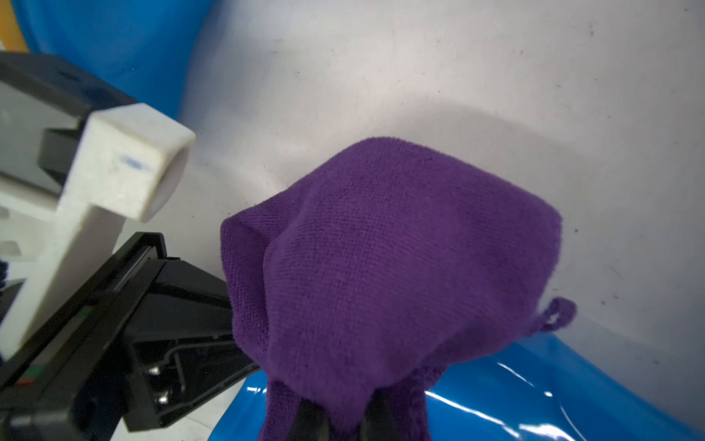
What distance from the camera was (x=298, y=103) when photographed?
0.161 m

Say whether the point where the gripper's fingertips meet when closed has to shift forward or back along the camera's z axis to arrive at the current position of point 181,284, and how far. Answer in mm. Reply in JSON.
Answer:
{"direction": "forward", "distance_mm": 29}

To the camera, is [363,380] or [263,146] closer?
[363,380]

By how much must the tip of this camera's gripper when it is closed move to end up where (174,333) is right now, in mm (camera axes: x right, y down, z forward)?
(-77, -6, 10)

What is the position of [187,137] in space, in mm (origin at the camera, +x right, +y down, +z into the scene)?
(-57, -27, 88)

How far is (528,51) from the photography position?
0.130m

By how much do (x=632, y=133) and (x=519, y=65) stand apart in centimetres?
6.1

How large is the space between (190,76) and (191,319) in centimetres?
16.3

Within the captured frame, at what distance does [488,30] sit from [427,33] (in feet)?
0.104

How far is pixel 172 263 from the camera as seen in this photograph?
0.132m

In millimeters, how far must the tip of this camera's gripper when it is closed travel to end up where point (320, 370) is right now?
39

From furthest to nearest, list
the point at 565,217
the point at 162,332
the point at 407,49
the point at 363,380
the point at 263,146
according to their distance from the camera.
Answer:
the point at 263,146
the point at 407,49
the point at 565,217
the point at 162,332
the point at 363,380

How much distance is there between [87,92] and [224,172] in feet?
0.319

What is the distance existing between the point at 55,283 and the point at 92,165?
0.151 ft

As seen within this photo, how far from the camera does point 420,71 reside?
0.468 ft

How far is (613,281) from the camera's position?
0.119m

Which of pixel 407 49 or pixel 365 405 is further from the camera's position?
pixel 407 49

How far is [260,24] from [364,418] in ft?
0.693

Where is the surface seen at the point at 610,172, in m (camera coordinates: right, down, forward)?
(0.130, -0.021, 0.120)

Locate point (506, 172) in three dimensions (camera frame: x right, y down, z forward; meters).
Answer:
(0.086, -0.024, 0.131)

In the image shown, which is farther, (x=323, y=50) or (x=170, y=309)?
(x=323, y=50)

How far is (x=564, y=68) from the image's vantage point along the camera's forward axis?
0.126 metres

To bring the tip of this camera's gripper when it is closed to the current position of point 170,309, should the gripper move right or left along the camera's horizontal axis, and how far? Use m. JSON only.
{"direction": "left", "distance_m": 0.084}

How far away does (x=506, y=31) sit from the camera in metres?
0.133

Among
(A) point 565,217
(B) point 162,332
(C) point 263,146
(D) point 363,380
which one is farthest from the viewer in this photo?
(C) point 263,146

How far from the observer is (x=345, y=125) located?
15.3cm

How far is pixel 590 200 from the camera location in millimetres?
122
